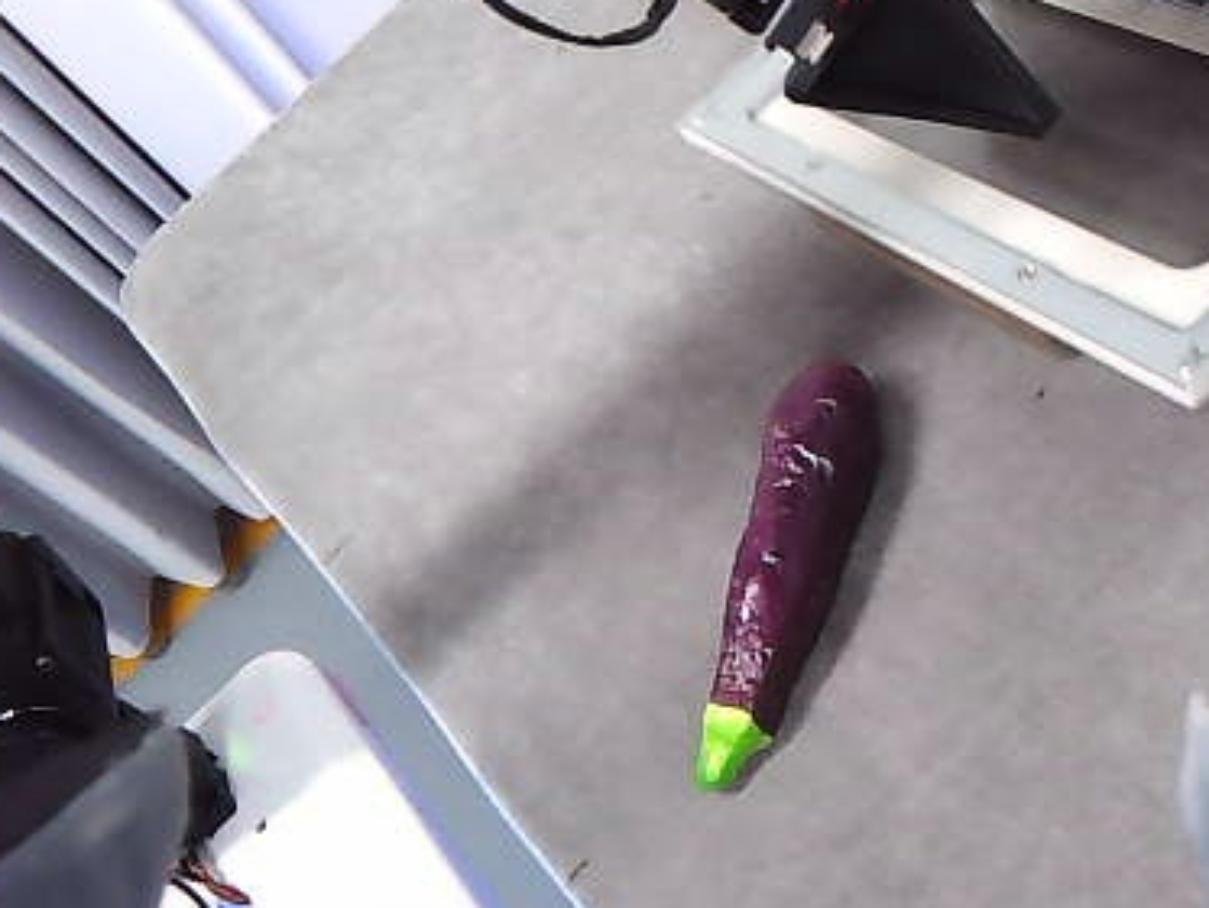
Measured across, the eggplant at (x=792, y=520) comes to 39 mm.
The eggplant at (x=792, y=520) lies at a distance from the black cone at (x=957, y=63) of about 170 mm.
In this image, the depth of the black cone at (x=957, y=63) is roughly 468 mm.
